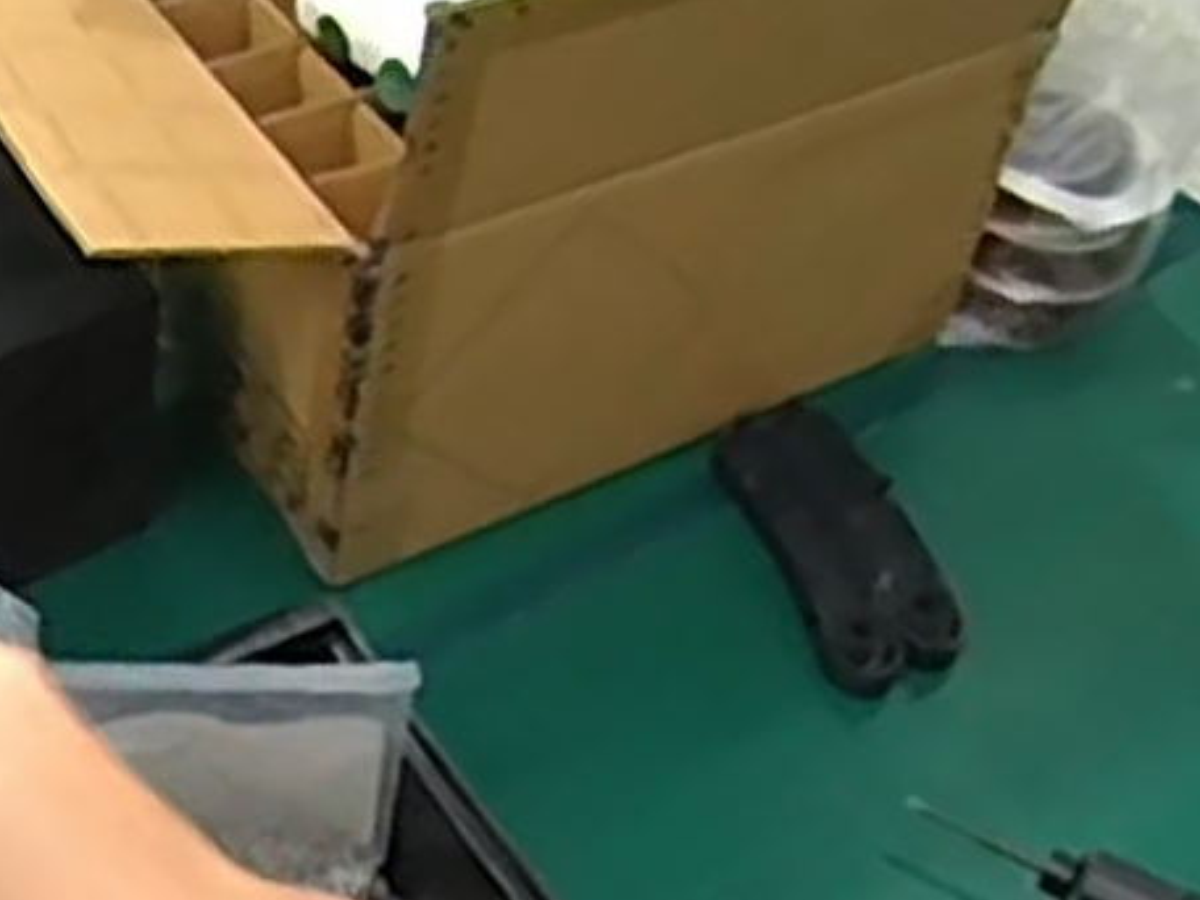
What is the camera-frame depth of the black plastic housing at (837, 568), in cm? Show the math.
Edges: (768, 409), (910, 675)
Physical size across the view: about 11.2 cm
Size in pixels = sqrt((910 - 768)^2 + (675 - 409)^2) = 302 px
Focal length: about 2070 px
Distance = focal length * physical size / size in pixels = 2070 * 11.2 / 302 = 76.8 cm
